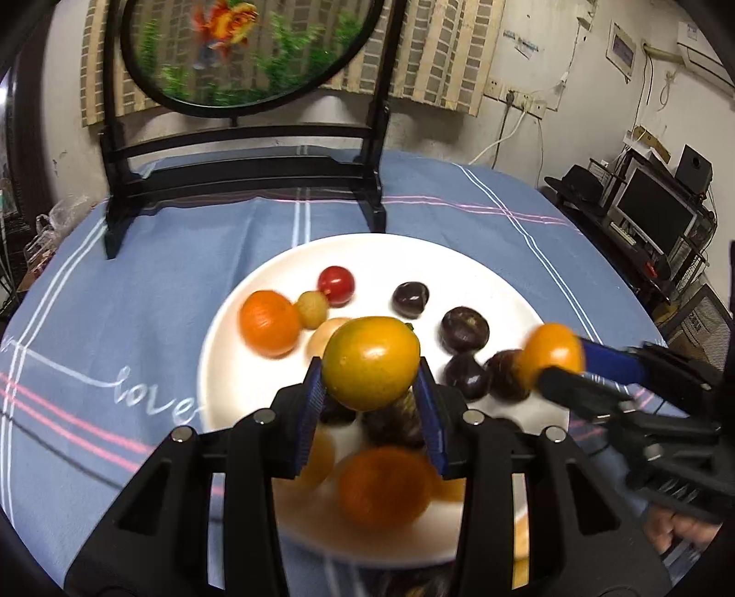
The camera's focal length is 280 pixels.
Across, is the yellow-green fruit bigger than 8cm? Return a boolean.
False

